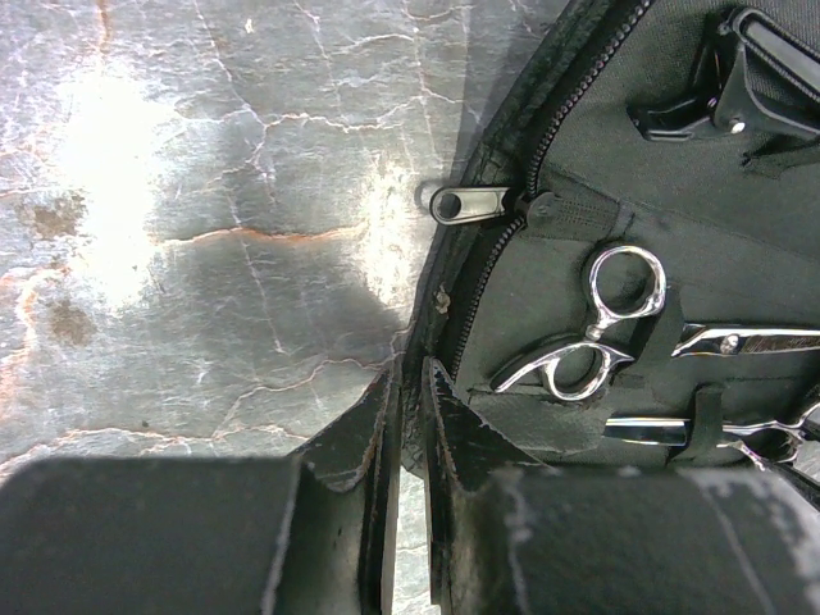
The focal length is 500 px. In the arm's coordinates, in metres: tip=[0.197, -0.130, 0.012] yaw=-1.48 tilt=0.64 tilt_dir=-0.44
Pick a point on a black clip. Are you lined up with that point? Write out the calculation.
Black clip: pixel (721, 105)
Going straight down, the gripper lands at: (411, 371)
Offset right in the picture ~ 0.084 m
Offset up in the picture ~ 0.074 m
Picture right, in the arm's axes = (cos(yaw), sin(yaw)) = (cos(-1.48), sin(-1.48)) = (0.091, -0.996)
Picture up, in the arm's axes = (-sin(yaw), cos(yaw)) = (0.996, 0.091)
Move = offset right * picture right + offset up * picture up = 0.084 * (0.091, -0.996) + 0.074 * (0.996, 0.091) = (0.081, -0.077) m
New position = tip + move = (0.197, -0.130) + (0.081, -0.077) = (0.278, -0.207) m
Distance to move = sqrt(0.081**2 + (-0.077)**2) = 0.112 m
Lined up (within 0.02 m)? 0.112 >= 0.02, so no
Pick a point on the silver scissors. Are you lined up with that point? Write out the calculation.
Silver scissors: pixel (721, 340)
Going straight down, the gripper lands at: (411, 371)
Offset right in the picture ~ 0.119 m
Offset up in the picture ~ -0.006 m (as if seen from straight overhead; perspective puts the point's pixel above the landing spot)
Picture right, in the arm's axes = (cos(yaw), sin(yaw)) = (cos(-1.48), sin(-1.48)) = (0.091, -0.996)
Picture up, in the arm's axes = (-sin(yaw), cos(yaw)) = (0.996, 0.091)
Move = offset right * picture right + offset up * picture up = 0.119 * (0.091, -0.996) + (-0.006) * (0.996, 0.091) = (0.005, -0.119) m
New position = tip + move = (0.197, -0.130) + (0.005, -0.119) = (0.202, -0.249) m
Distance to move = sqrt(0.005**2 + (-0.119)**2) = 0.119 m
Lined up (within 0.02 m)? 0.119 >= 0.02, so no
